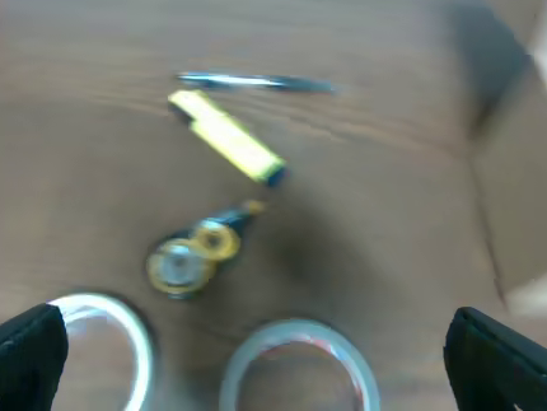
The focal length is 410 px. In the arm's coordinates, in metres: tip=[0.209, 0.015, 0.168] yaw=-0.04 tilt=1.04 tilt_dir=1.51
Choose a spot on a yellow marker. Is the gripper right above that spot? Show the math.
Yellow marker: at (214, 125)
Where the gripper would land: (239, 403)
Error right in the picture ≈ -0.026 m
Error up in the picture ≈ 0.203 m
Picture right, in the arm's axes = (cos(yaw), sin(yaw)) = (cos(-0.04), sin(-0.04)) = (0.999, -0.040)
Picture up, in the arm's axes = (-sin(yaw), cos(yaw)) = (0.040, 0.999)
Move = error right * picture right + error up * picture up = -0.026 * (0.999, -0.040) + 0.203 * (0.040, 0.999) = (-0.018, 0.204) m
Goal = tip + move = (0.209, 0.015) + (-0.018, 0.204) = (0.191, 0.219) m
Length of the move = sqrt((-0.018)^2 + 0.204^2) = 0.205 m
Lined up (within 0.02 m)? 0.205 >= 0.02, so no
